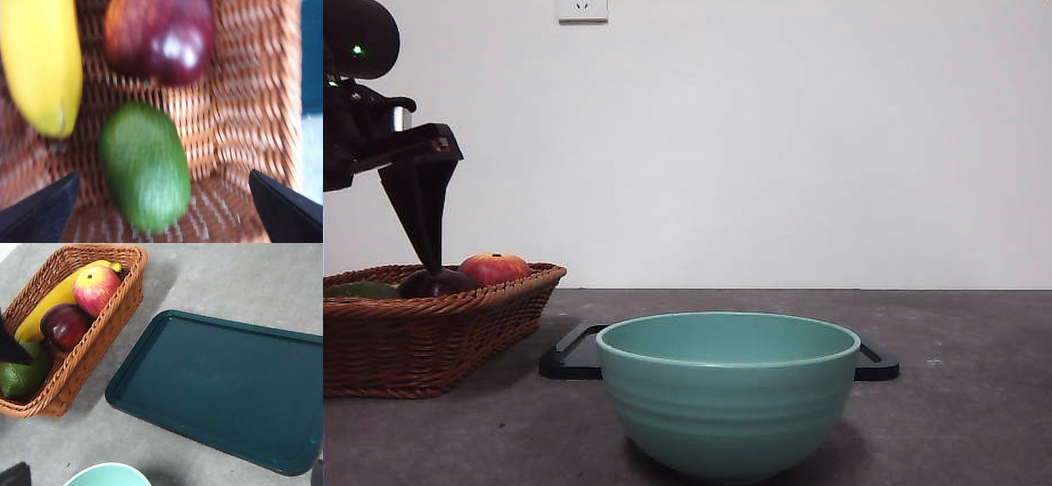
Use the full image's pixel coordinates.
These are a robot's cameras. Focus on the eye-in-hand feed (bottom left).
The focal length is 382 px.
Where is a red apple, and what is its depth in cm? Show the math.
Pixel: (96, 287)
Edges: (79, 306), (109, 267)
Size in pixels = √((109 − 79)² + (306 − 267)²) = 49 px
Physical size ≈ 6.9 cm
Depth = focal length × physical size / size in pixels = 382 × 6.9 / 49 = 53.8 cm
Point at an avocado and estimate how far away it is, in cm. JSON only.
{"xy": [19, 377], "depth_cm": 49.7}
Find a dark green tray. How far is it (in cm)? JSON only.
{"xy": [233, 389], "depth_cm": 43.3}
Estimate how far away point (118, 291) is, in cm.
50.9
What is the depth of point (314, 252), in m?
0.515
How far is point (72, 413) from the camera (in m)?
0.503
